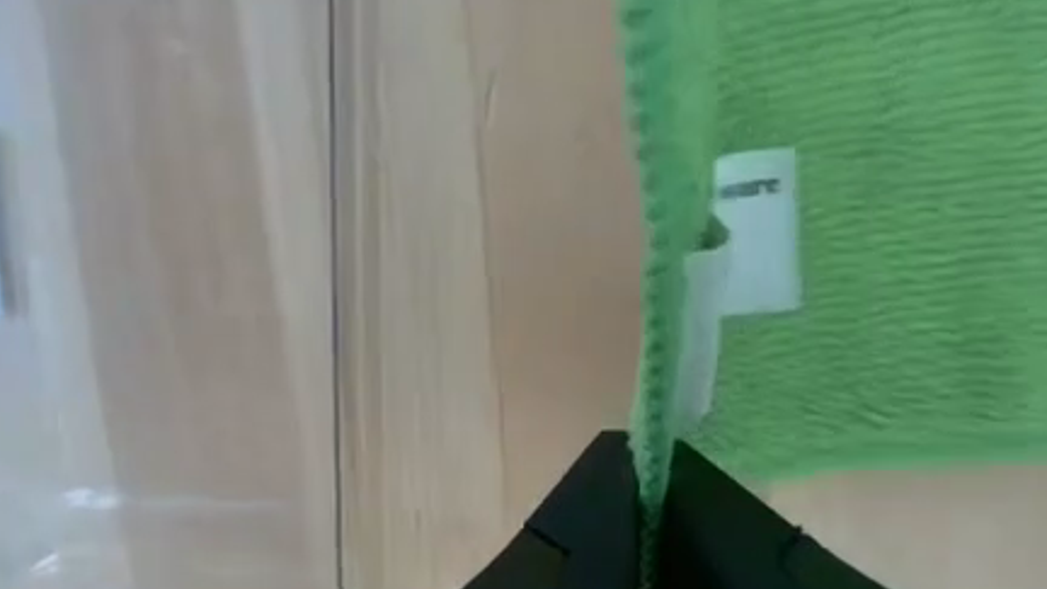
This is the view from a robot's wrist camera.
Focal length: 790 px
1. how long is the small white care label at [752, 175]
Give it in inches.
1.0in.
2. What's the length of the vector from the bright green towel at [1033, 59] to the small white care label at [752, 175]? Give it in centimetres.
4.1cm.
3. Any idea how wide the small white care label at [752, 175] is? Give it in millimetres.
10mm.
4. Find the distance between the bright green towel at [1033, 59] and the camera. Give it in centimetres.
10.9cm.
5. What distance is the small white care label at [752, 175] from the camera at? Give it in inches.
4.7in.
